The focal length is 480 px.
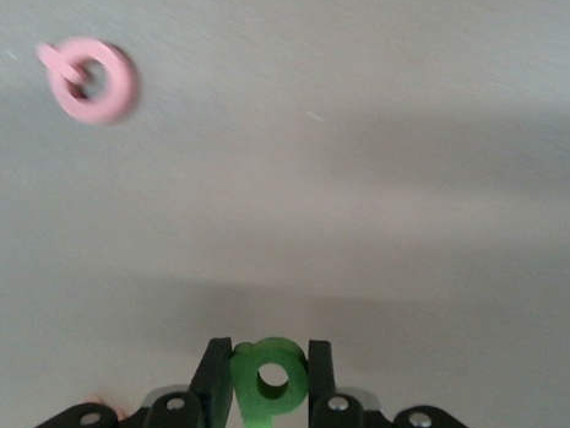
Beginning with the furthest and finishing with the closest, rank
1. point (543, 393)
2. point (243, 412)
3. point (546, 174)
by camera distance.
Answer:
point (543, 393) → point (546, 174) → point (243, 412)

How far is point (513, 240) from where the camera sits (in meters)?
0.19

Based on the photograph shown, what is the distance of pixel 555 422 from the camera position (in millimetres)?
211

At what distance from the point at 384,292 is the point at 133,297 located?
4.50 inches

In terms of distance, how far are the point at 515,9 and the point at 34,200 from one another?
21.6 cm

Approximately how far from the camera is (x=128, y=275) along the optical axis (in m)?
0.22

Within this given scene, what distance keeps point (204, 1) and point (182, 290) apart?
0.12 meters

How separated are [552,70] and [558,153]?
1.28 inches

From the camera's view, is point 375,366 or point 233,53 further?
point 375,366

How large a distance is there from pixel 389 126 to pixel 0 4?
0.17 m

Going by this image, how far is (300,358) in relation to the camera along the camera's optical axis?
14.9 cm

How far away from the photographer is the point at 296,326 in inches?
8.47

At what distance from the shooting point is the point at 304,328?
21.5 cm

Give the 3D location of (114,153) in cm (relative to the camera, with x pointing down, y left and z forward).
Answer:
(-2.6, 7.3, 20.6)

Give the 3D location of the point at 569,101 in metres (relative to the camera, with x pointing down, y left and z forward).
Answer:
(-0.044, -0.110, 0.179)

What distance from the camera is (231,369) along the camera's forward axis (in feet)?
0.50

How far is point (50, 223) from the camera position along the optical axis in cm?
21.8

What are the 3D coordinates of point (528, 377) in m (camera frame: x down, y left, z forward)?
(0.072, -0.108, 0.207)

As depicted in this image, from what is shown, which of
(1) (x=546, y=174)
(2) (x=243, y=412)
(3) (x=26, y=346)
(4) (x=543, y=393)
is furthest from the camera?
(3) (x=26, y=346)

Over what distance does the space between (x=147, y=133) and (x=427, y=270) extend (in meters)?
0.13

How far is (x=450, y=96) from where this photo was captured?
184 mm

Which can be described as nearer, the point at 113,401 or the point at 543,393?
the point at 543,393

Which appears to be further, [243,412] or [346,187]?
[346,187]
